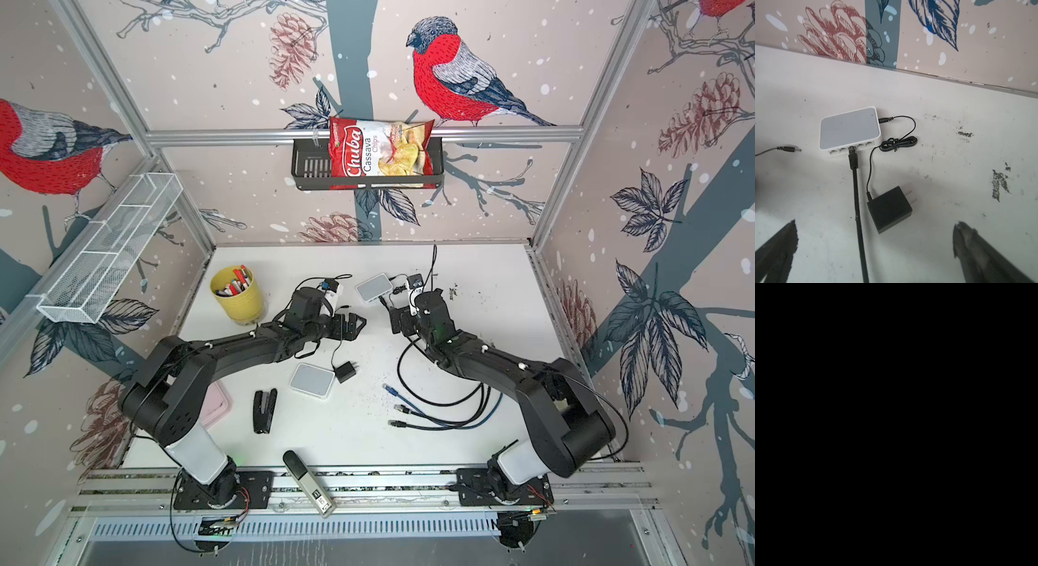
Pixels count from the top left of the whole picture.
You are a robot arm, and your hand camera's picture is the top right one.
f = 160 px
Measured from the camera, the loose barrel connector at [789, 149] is 248 mm away.
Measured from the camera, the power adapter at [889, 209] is 202 mm away.
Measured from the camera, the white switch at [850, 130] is 259 mm away.
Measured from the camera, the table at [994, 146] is 304 mm away.
